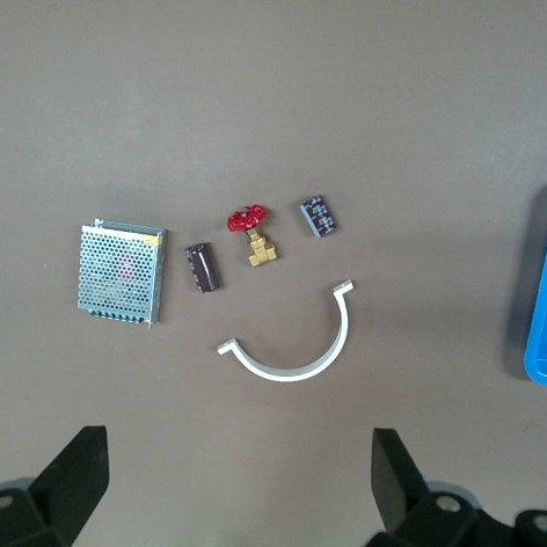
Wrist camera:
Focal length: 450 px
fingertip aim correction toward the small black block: 0.070 metres right, then 0.110 metres up
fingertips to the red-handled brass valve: 0.421 metres
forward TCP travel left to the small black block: 0.402 metres
